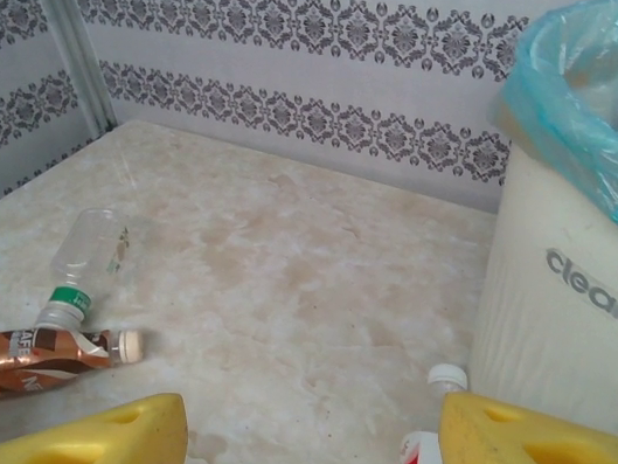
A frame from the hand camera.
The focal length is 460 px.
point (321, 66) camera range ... 0.617 metres
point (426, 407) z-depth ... 0.408 metres
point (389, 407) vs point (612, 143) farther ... point (389, 407)
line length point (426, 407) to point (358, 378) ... 0.067 metres
